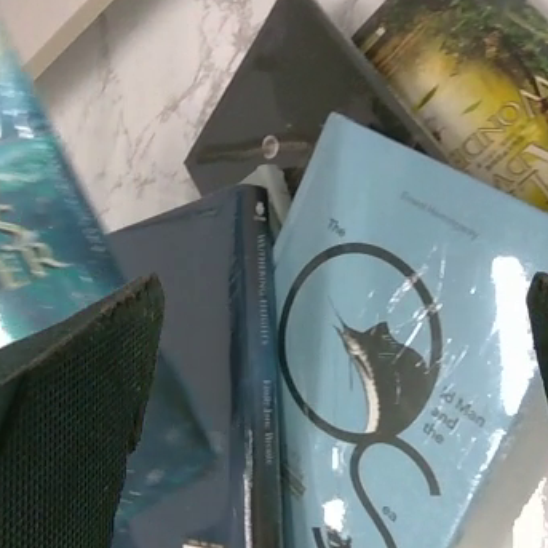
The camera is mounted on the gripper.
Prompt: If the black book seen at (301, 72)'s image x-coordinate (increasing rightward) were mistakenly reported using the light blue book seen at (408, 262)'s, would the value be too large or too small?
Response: too large

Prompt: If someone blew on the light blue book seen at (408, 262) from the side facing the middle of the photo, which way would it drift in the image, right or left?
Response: right

